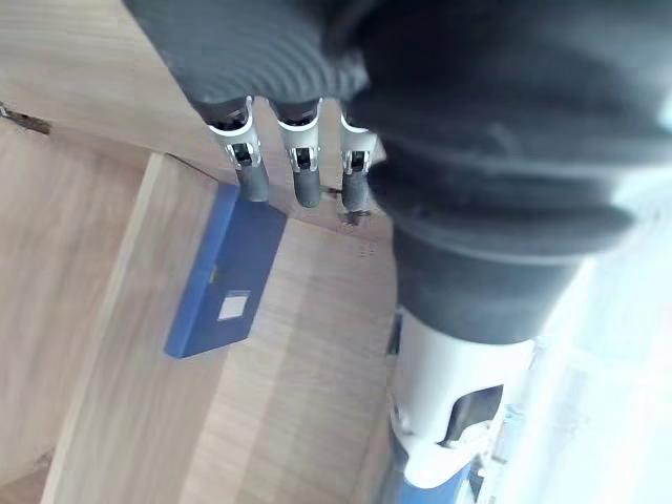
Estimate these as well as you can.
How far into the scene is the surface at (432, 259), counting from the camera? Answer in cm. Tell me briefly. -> The camera is separated from the surface at (432, 259) by 6.6cm.
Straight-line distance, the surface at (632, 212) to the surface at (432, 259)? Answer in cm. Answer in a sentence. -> The surface at (432, 259) lies at a distance from the surface at (632, 212) of about 3.2cm.
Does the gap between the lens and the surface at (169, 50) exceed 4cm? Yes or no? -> yes
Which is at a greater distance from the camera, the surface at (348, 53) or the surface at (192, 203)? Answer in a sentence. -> Of the surface at (348, 53) and the surface at (192, 203), the one farther from the camera is the surface at (192, 203).
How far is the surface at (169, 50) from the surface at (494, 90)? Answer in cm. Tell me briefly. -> Straight-line distance, the surface at (169, 50) to the surface at (494, 90): 6.5cm.
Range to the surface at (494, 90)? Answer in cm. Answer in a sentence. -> Relative to the camera, the surface at (494, 90) sits at a depth of 4.4cm.
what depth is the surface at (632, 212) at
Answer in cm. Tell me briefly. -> The surface at (632, 212) sits 4.8cm from the camera.
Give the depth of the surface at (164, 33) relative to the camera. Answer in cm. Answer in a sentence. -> The estimated depth of the surface at (164, 33) from the camera is 6.2cm.
